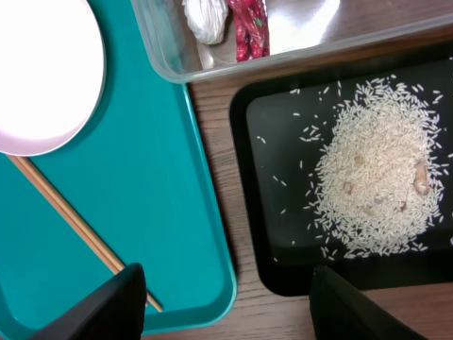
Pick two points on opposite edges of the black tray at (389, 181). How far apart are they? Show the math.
Actual size ≈ 19.6 cm
Edge pixels: (379, 57), (399, 286)
Size in the image = √((399 − 379)² + (286 − 57)²) = 230 px
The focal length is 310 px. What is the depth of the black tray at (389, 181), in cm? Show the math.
Distance from the camera = focal length × actual size ÷ size in the image = 310 × 19.6 ÷ 230 = 26.4 cm
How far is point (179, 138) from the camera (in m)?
0.30
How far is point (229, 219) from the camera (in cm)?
30.5
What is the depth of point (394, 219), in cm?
27.7
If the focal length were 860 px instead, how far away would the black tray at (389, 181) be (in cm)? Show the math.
Distance from the camera = focal length × actual size ÷ size in the image = 860 × 19.6 ÷ 230 = 73.3 cm
